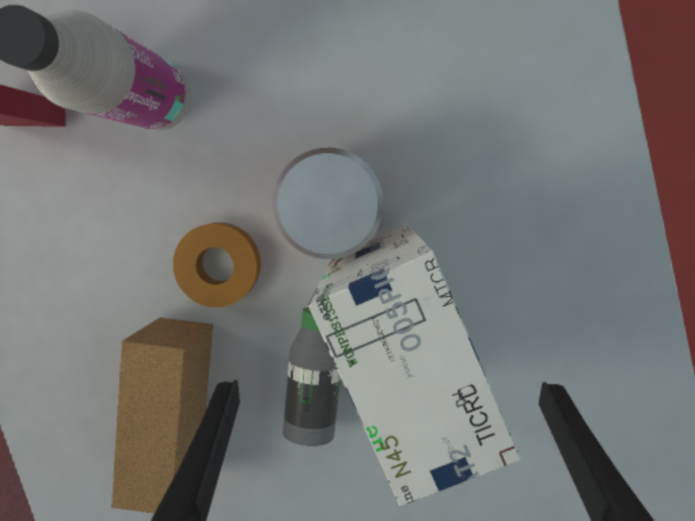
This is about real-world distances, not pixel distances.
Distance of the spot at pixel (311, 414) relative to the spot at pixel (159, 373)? 0.124 metres
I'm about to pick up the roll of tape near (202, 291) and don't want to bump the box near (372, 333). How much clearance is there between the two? 0.064 metres
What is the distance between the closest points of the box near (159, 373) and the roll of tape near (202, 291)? 0.020 metres
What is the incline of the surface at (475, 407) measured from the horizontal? 0 deg
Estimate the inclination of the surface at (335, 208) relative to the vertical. 90 deg
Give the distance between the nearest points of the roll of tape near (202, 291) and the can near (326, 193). 0.043 metres
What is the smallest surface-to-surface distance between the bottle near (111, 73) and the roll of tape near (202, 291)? 0.086 metres
